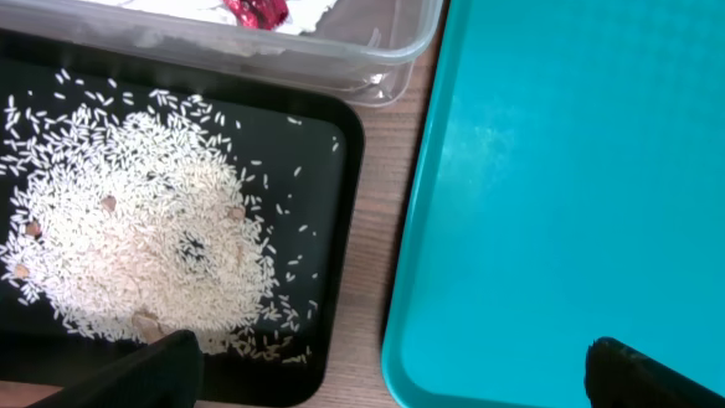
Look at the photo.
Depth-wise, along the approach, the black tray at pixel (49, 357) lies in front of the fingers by 112 millimeters.
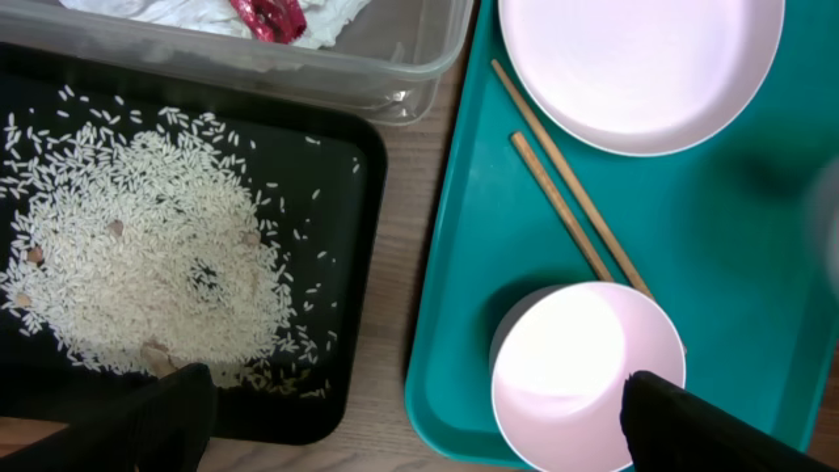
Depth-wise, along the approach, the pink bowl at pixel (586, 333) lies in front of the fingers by 161 millimeters.
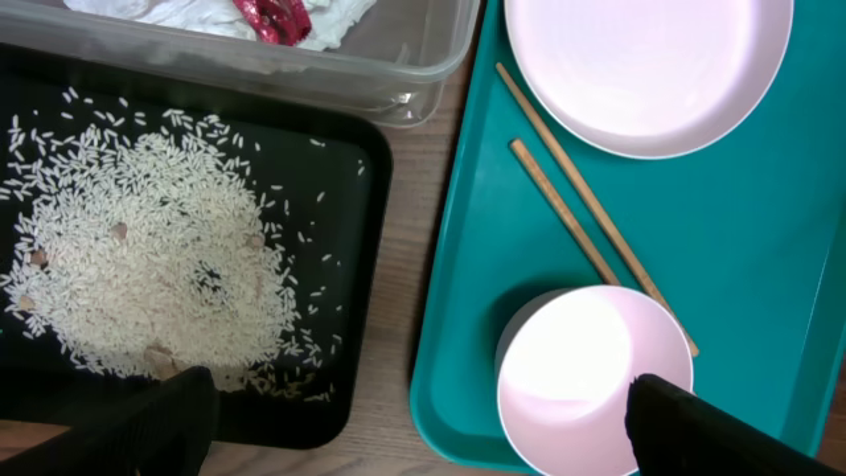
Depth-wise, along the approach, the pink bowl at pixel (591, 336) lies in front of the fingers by 160 millimeters.
